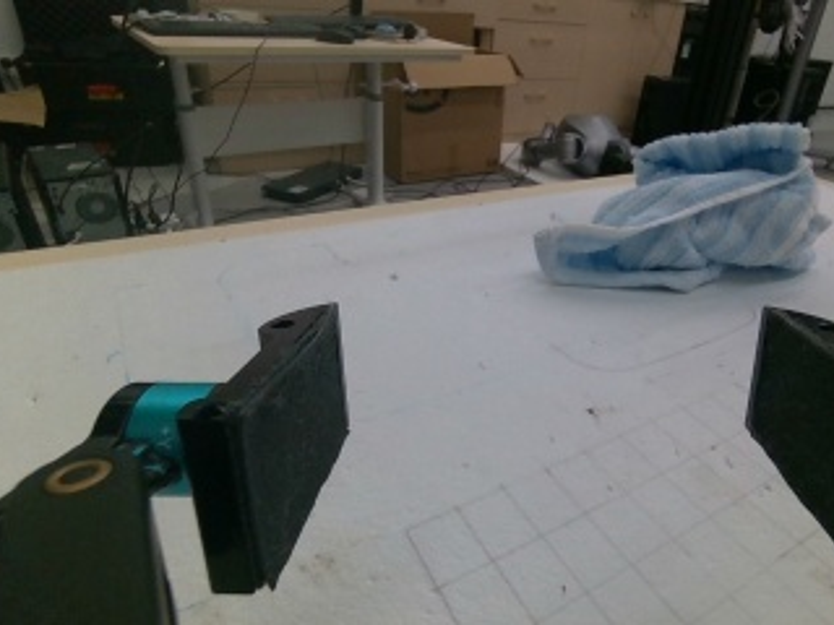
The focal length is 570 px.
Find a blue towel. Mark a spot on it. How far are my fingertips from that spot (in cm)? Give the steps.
Where the fingertips would meet: at (541, 349), depth ≈ 11.4 cm
Blue towel: at (697, 207), depth ≈ 33.9 cm
Forward = object depth - fingertip depth = 33.9 - 11.4 = 22.5 cm
Right of the fingertips ≈ 11.3 cm
Down from the fingertips ≈ -7.1 cm
Distance = sqrt(forward^2 + right^2 + down^2) = sqrt(22.5^2 + 11.3^2 + (-7.1)^2) = 26.2 cm
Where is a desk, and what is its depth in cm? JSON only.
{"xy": [293, 50], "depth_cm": 143.8}
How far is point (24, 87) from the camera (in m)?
1.99
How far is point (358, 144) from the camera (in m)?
2.27
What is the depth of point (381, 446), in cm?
22.2
